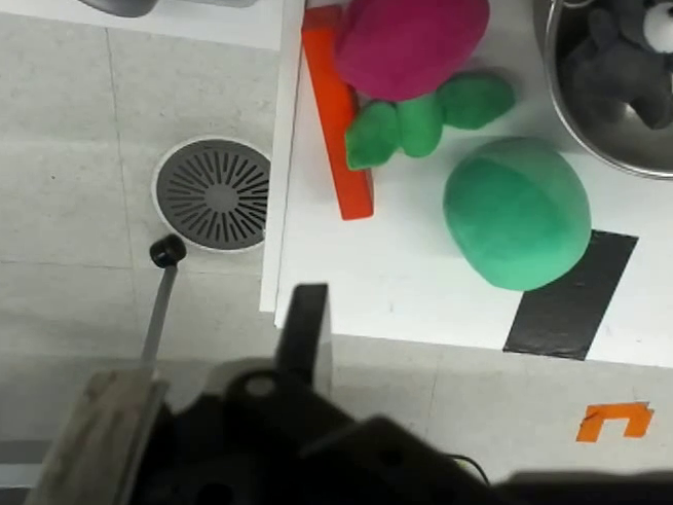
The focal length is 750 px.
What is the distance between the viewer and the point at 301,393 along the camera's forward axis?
0.12 meters

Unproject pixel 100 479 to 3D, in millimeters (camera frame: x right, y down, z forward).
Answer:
(-29, 28, 97)

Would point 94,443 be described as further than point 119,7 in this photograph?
No

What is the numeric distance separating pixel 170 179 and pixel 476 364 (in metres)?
0.71

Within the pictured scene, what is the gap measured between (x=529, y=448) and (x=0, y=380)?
115.1 cm

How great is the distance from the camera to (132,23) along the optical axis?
0.71 m

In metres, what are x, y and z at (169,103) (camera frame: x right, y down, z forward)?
(-0.268, -0.241, 1.236)

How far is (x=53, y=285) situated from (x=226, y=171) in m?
0.46

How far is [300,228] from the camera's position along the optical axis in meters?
0.38

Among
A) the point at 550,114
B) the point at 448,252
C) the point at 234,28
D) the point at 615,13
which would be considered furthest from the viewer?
the point at 234,28

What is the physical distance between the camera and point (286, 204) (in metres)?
0.37

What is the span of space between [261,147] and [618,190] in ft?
3.06

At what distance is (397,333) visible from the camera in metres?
0.42

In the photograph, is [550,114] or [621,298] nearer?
[550,114]

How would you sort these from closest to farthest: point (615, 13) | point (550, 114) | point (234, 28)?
point (615, 13) → point (550, 114) → point (234, 28)

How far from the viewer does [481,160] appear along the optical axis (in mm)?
324

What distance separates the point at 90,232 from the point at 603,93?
4.040ft

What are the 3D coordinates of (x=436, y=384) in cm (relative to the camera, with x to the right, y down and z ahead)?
(21.2, 27.7, 158.6)

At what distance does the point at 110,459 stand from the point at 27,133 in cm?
130.9

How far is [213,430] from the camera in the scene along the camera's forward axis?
11.5cm

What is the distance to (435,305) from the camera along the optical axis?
0.41 metres

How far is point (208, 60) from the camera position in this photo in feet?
3.89

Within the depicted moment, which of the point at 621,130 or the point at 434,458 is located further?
the point at 621,130
